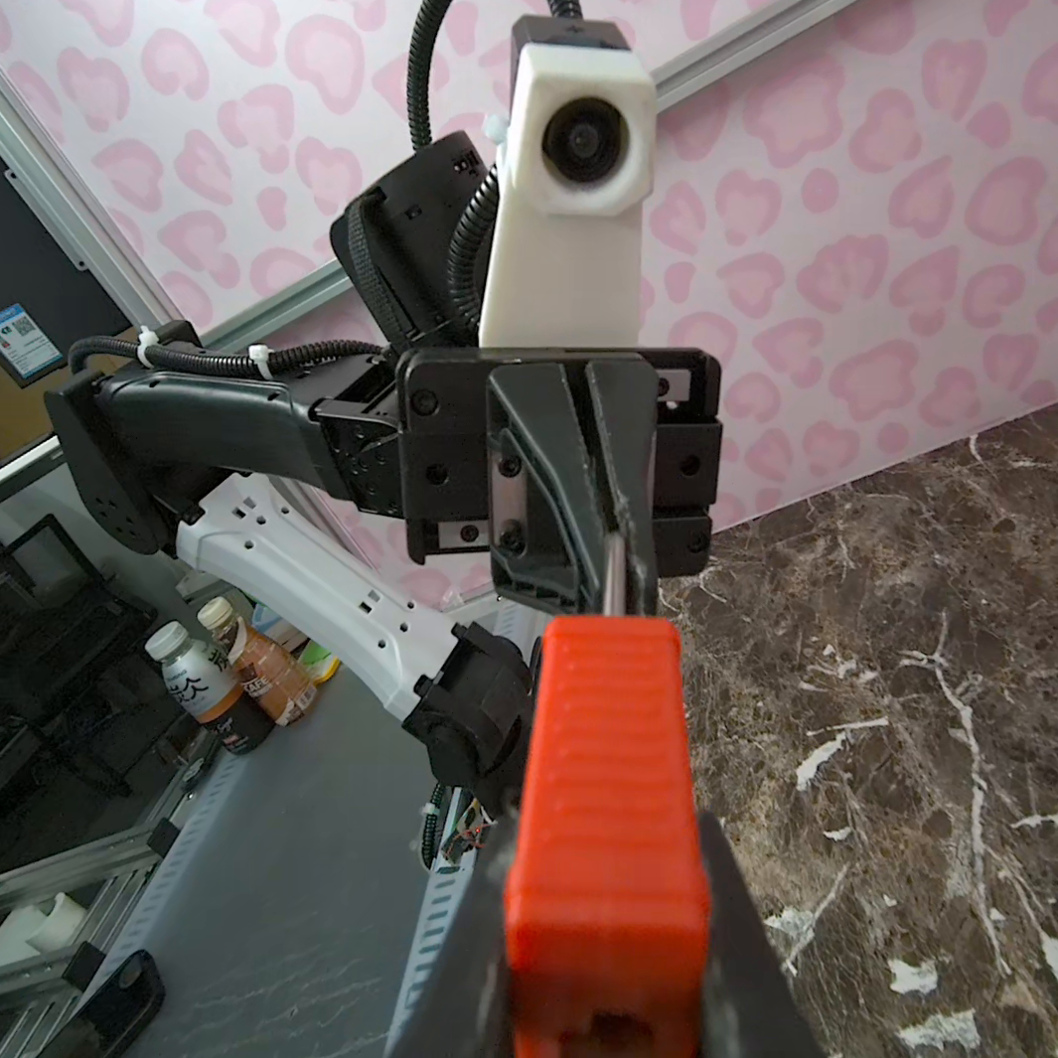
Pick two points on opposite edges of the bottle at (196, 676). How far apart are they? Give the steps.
Physical size ≈ 16.7 cm
Endpoints: (160, 628), (252, 749)
Apparent size = sqrt((252 - 160)^2 + (749 - 628)^2) = 152 px
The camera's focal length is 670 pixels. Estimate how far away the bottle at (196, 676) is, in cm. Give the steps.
Distance = focal length * physical size / apparent size = 670 * 16.7 / 152 = 73.6 cm
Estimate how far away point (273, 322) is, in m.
0.68
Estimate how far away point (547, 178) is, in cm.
16.5
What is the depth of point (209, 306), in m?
0.70
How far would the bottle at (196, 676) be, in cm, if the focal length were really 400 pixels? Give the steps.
Distance = focal length * physical size / apparent size = 400 * 16.7 / 152 = 43.9 cm
